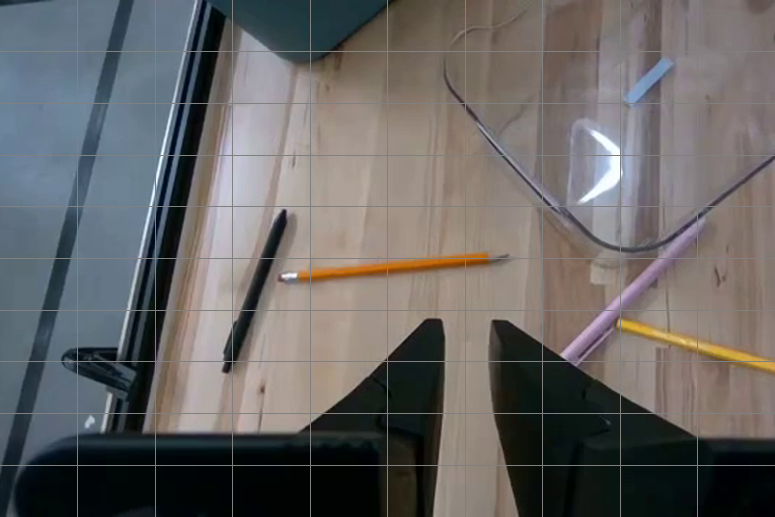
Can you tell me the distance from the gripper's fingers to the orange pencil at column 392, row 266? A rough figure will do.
approx. 263 mm

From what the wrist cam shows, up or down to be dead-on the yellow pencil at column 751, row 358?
down

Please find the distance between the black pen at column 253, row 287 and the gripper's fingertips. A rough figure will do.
approx. 328 mm

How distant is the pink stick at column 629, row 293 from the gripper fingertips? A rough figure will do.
approx. 244 mm

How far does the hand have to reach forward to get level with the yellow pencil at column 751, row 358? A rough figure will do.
approx. 158 mm

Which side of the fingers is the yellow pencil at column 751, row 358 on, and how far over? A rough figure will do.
193 mm right

